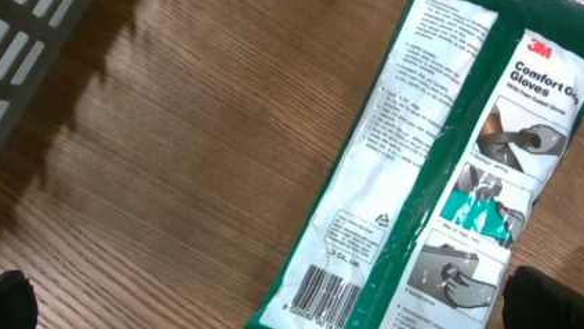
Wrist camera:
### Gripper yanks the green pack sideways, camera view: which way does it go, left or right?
left

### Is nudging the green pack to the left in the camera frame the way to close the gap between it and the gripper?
yes

